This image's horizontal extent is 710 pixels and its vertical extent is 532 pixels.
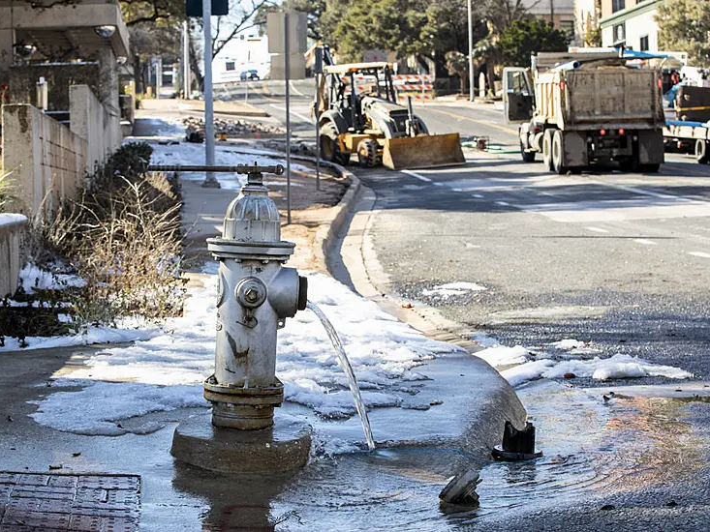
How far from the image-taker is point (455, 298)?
10918 mm

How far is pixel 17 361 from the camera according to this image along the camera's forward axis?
6.82 metres

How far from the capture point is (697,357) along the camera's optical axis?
7810mm

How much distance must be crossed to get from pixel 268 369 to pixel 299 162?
27696 mm

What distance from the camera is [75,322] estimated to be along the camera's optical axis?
7.80 m

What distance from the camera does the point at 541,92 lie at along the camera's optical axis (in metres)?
30.2

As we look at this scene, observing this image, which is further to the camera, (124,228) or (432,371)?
(124,228)

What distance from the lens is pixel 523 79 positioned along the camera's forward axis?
34707 mm

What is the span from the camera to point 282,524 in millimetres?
4116

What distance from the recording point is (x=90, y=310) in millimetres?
8009

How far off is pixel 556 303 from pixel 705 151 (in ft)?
71.2

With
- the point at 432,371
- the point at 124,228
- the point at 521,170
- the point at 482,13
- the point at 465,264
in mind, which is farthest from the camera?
the point at 482,13

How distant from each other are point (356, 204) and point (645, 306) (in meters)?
12.8

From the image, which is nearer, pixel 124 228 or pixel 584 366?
pixel 584 366

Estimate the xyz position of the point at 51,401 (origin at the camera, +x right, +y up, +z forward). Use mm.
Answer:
(-1517, -681, 5678)

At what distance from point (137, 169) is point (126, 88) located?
3113 cm

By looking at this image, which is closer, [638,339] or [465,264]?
[638,339]

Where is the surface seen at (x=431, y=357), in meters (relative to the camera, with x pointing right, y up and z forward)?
(0.50, -0.60, 7.49)

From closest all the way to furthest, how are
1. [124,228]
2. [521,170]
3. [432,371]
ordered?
1. [432,371]
2. [124,228]
3. [521,170]

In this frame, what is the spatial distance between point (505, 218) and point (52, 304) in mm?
10999

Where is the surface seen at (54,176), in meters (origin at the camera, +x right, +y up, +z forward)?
(-3.03, 0.91, 11.47)

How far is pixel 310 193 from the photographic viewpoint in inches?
917

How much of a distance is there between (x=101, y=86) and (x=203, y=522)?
22.0 metres
